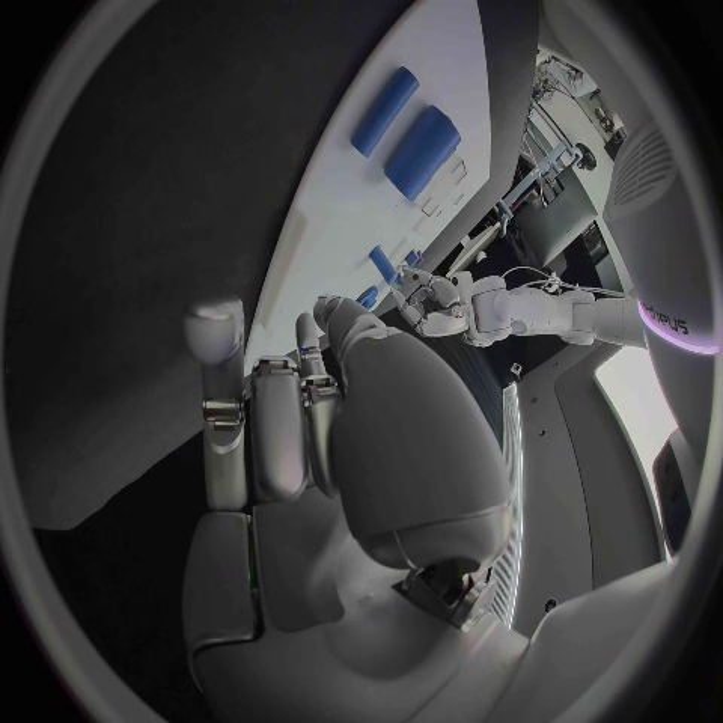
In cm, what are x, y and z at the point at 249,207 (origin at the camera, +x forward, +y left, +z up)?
(9.7, 6.3, 7.3)

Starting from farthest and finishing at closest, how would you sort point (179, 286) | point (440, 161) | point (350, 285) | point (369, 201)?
1. point (350, 285)
2. point (369, 201)
3. point (440, 161)
4. point (179, 286)

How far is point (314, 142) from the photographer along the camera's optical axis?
9.0 centimetres

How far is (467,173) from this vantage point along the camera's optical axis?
0.227m

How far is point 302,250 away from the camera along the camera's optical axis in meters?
0.136

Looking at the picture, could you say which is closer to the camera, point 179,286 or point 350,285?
point 179,286

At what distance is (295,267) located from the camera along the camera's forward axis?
0.477 feet

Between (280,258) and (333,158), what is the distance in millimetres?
68

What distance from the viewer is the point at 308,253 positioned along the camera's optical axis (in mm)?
147

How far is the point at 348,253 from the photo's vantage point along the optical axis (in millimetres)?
206

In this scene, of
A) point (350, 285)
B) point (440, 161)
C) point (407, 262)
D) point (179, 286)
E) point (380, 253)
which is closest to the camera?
point (179, 286)

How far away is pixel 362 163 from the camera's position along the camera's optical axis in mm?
119

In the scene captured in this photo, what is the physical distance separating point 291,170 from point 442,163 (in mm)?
109

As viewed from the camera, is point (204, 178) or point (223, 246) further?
point (223, 246)

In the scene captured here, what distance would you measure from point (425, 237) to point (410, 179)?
0.239 metres

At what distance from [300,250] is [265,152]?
6.2cm

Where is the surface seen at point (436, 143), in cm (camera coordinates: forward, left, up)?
(10.6, -5.7, 12.4)

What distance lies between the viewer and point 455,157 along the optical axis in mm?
151

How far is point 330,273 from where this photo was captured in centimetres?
21.0

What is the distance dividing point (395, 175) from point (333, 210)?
5.2 cm

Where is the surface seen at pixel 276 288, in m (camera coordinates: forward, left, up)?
(0.153, 0.065, 0.047)

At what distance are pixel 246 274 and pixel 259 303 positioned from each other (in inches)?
1.36

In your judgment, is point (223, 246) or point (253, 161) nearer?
point (253, 161)
